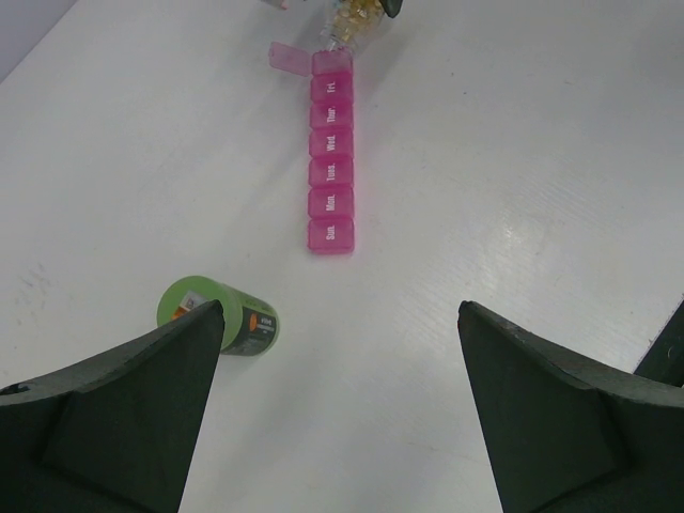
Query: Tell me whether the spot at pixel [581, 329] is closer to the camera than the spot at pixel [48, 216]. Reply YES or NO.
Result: YES
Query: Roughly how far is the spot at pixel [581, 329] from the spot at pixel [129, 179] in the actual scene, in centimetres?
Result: 43.7
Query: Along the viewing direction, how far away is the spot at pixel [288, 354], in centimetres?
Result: 35.4
